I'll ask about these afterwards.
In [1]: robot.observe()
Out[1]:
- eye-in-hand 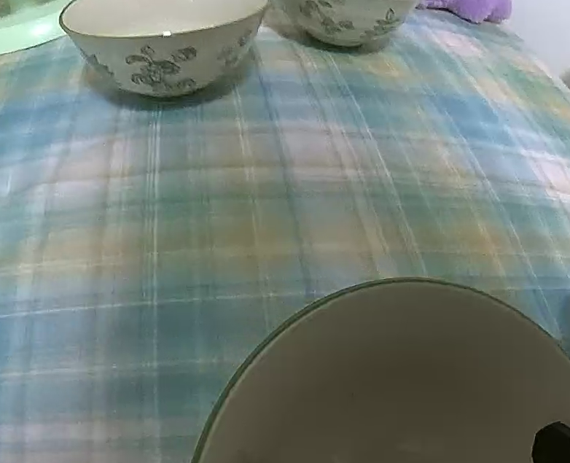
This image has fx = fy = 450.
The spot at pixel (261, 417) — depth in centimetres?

9.6

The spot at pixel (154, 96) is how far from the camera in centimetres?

28.8

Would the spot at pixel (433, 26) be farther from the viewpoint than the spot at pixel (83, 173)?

yes

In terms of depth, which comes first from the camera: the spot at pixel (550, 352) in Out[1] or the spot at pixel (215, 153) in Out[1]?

spot at pixel (550, 352) in Out[1]

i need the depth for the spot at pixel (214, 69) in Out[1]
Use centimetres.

25.1

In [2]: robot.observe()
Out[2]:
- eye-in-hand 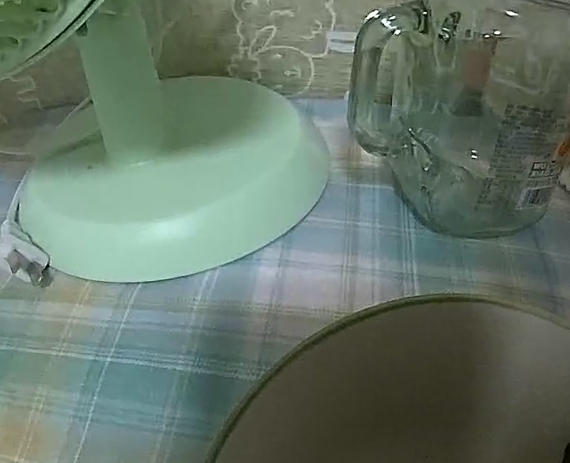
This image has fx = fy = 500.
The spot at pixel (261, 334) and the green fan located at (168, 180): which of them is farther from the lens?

green fan located at (168, 180)

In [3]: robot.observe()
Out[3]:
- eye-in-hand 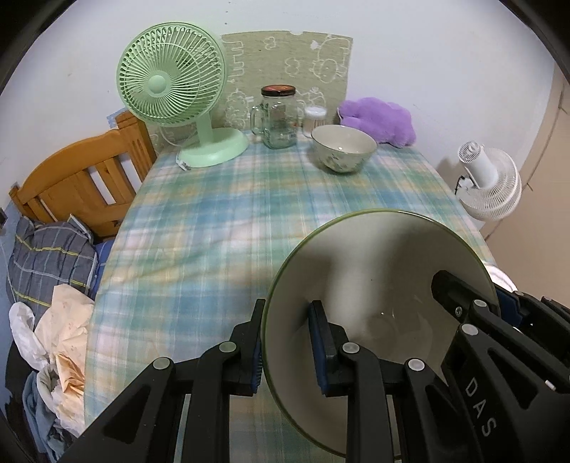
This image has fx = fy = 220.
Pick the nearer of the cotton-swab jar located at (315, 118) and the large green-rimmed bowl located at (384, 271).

large green-rimmed bowl

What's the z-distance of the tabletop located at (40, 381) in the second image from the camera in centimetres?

17.7

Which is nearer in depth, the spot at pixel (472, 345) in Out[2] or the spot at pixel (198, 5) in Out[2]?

spot at pixel (472, 345) in Out[2]

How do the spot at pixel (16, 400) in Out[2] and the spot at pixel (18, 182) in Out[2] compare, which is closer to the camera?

spot at pixel (16, 400) in Out[2]

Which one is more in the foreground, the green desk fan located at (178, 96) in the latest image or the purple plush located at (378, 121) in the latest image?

green desk fan

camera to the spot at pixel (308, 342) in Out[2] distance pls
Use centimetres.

11.0

